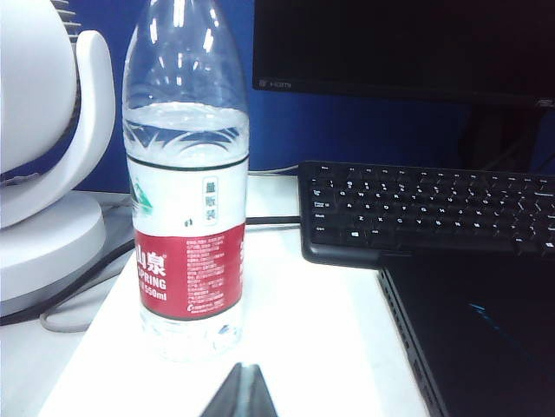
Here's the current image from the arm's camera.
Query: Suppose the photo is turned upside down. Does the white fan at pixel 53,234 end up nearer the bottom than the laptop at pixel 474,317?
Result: yes
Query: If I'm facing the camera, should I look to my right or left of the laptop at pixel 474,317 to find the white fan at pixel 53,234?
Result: right
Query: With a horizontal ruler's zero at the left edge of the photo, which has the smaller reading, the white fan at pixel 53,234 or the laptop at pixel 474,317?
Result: the white fan
